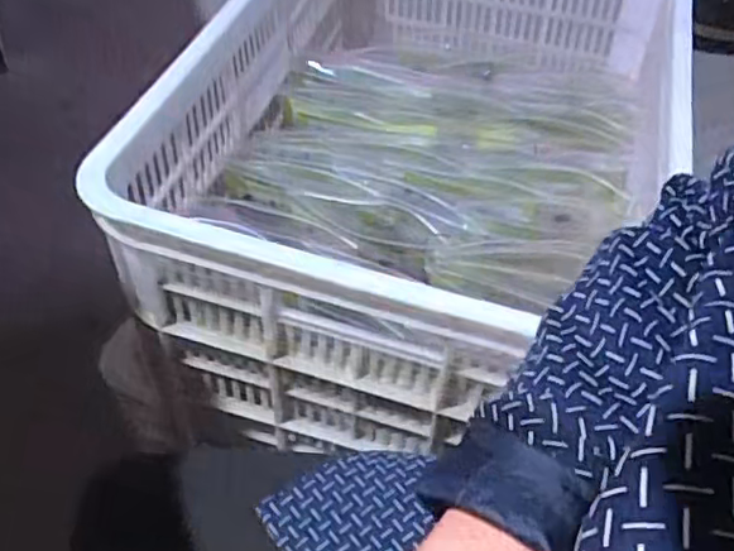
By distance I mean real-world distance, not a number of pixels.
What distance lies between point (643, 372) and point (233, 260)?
278mm

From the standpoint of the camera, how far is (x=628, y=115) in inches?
30.07

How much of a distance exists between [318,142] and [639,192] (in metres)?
0.30

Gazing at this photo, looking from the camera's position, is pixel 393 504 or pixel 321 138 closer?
pixel 393 504

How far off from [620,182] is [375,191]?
0.751 ft

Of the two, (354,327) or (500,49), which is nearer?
(354,327)

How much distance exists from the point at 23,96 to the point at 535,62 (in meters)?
1.25

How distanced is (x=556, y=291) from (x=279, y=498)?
281 mm

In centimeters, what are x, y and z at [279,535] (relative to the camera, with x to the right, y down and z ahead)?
(-5.1, 15.3, 46.7)

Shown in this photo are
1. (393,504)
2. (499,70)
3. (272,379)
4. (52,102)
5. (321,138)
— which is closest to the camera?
(393,504)

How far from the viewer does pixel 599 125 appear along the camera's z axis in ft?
2.48

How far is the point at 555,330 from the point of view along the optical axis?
0.35 meters

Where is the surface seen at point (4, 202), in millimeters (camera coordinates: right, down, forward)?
(-828, -168, 1834)

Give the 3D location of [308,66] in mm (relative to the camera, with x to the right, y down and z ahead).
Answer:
(-58, -212, 783)

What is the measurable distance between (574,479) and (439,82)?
57.8cm

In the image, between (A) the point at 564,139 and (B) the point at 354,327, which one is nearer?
(B) the point at 354,327

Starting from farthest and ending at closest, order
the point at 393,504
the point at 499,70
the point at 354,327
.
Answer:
the point at 499,70
the point at 354,327
the point at 393,504

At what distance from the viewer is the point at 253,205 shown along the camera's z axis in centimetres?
67.5

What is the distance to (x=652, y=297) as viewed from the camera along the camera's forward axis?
1.103 ft

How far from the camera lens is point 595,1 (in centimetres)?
89.4

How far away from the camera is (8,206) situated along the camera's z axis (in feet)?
6.02

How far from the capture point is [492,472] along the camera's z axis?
0.30m

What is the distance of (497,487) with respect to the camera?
293 millimetres
